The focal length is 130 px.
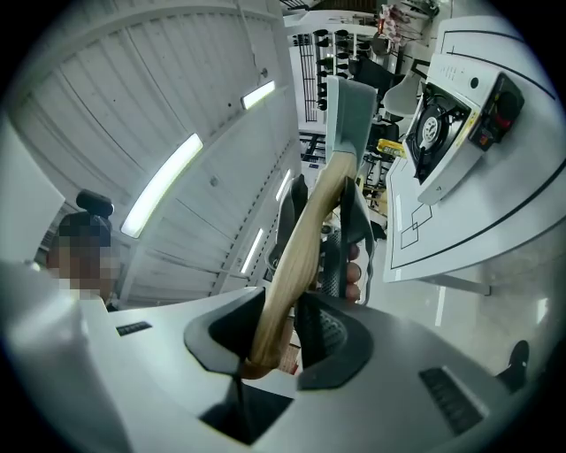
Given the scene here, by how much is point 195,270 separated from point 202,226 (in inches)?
32.69

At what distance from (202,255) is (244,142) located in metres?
2.349

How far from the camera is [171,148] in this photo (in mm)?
1215

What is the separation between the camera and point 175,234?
5.290ft

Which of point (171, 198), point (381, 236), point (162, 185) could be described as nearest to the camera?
point (162, 185)

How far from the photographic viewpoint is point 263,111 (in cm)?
256.0

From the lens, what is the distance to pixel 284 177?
417.6cm

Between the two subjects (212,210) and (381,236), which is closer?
(381,236)

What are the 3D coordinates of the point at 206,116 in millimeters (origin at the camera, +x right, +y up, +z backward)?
(-1098, 1542, -1468)

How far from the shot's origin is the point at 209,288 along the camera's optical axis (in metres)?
2.500

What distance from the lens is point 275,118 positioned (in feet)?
10.201

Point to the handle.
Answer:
[301, 257]

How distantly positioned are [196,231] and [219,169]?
1.120 m

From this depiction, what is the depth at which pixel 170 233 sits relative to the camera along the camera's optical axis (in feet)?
5.001

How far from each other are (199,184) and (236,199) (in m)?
1.001

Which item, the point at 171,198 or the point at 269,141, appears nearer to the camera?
the point at 171,198

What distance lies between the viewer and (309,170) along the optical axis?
4757 millimetres

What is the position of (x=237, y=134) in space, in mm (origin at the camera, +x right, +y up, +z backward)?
(-849, 1679, -2182)

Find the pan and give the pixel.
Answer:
[349, 116]
